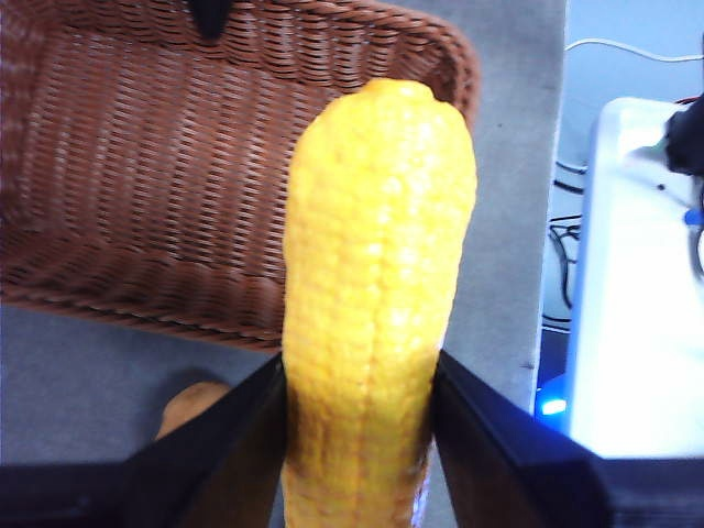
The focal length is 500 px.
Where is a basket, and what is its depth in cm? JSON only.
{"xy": [155, 165], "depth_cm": 36.1}
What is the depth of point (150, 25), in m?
0.349
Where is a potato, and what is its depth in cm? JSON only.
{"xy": [189, 406], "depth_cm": 33.0}
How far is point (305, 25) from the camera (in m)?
0.333
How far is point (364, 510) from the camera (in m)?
0.107
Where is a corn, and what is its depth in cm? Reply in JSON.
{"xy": [376, 286], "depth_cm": 9.8}
